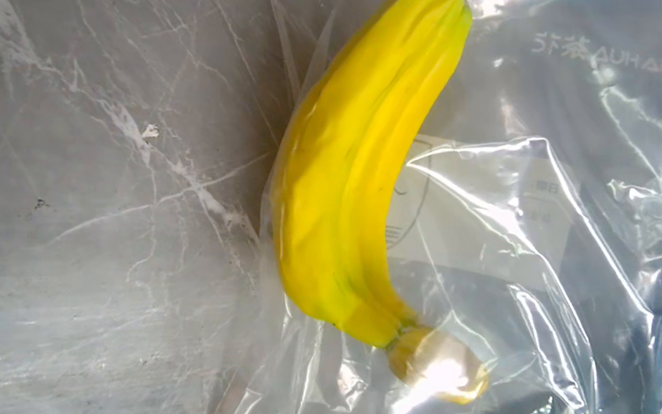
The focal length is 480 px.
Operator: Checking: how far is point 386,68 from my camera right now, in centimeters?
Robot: About 20.1 cm.
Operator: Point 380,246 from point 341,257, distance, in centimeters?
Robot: About 2.0 cm.
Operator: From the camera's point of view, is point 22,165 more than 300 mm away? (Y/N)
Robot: N.
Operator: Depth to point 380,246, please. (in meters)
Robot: About 0.225 m.
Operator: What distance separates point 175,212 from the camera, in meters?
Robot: About 0.223 m.
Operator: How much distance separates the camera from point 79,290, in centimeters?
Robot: About 19.9 cm.
